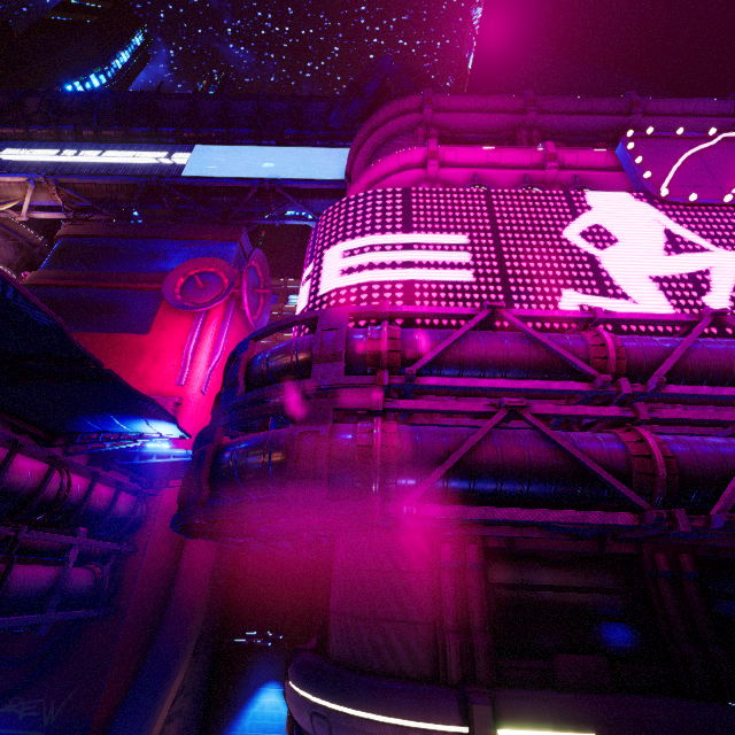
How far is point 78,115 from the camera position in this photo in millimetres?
29172

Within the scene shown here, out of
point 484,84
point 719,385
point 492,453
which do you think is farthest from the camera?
point 484,84

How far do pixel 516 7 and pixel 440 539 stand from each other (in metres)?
54.1

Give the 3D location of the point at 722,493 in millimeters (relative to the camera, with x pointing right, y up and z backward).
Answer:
(6393, -2262, -6609)

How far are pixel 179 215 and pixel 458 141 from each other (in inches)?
868

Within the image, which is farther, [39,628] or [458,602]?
[39,628]

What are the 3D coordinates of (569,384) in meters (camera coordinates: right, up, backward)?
(4.22, -0.35, -7.70)

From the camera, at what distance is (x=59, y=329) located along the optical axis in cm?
627

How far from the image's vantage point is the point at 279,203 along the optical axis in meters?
27.4

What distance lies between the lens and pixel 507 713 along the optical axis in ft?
22.3

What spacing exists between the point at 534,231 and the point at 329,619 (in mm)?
13525

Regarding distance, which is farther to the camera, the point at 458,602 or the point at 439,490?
the point at 458,602

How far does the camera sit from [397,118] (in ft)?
60.3

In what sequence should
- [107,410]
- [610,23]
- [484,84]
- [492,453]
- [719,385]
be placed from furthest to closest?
[484,84] → [610,23] → [107,410] → [719,385] → [492,453]

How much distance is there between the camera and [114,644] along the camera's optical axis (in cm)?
1403

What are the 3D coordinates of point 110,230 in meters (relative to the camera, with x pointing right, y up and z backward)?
(-18.25, 9.76, -26.12)

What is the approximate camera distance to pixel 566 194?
43.1 feet

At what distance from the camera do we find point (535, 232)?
12141mm

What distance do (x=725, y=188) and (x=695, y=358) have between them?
9.78 metres

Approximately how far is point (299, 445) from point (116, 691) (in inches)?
616

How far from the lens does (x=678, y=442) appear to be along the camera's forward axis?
694 cm

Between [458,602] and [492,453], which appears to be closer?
[492,453]

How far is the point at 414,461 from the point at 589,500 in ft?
11.1
